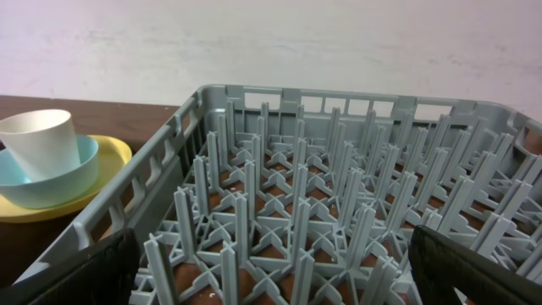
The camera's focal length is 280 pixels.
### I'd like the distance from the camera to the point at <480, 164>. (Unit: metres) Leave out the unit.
0.315

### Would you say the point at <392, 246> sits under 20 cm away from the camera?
No.

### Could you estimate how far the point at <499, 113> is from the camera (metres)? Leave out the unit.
0.401

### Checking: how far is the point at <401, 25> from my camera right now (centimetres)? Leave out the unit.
51.3

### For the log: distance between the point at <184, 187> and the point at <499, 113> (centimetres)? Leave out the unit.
46.4

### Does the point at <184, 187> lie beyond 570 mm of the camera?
No.

